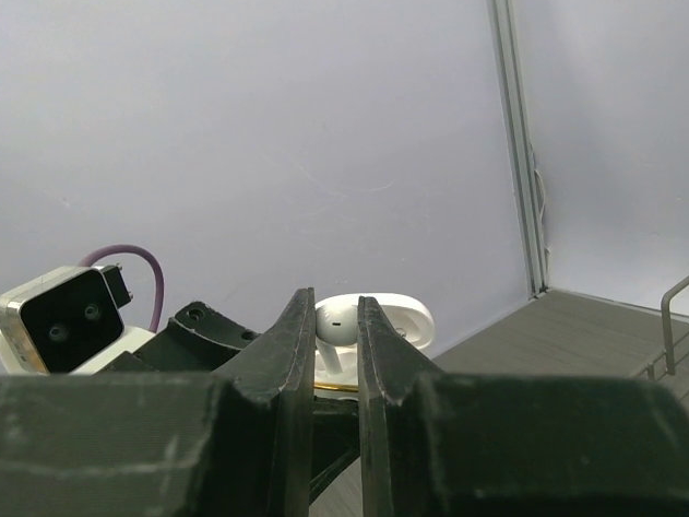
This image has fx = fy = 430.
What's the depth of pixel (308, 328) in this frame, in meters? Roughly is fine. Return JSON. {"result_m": 0.11}
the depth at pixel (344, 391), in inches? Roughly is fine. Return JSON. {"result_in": 7}
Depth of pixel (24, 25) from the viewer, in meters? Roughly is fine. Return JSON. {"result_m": 0.47}
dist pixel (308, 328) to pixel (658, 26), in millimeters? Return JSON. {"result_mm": 711}
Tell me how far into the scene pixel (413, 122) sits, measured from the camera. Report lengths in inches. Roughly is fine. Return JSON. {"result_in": 28}
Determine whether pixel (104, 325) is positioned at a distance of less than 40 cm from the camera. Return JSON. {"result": true}
